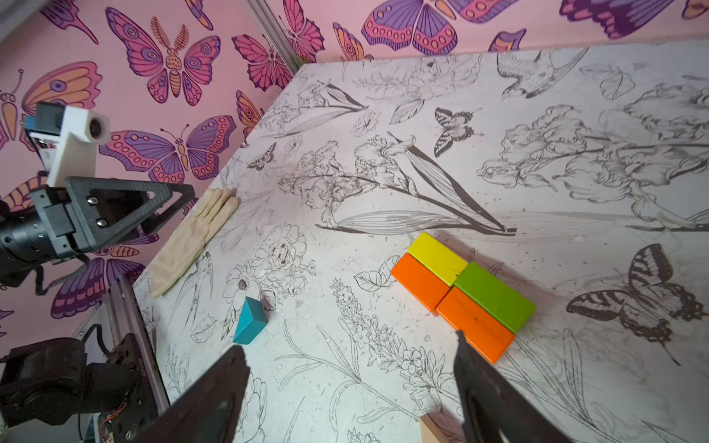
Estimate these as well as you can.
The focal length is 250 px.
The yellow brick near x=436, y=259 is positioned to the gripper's right.
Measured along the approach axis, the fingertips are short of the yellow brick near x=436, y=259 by 15.8cm.
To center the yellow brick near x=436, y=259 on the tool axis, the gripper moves 9.2cm to the right and 6.9cm down.
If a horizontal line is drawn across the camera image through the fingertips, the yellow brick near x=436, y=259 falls above it.
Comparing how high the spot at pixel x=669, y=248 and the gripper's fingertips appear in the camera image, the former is higher.
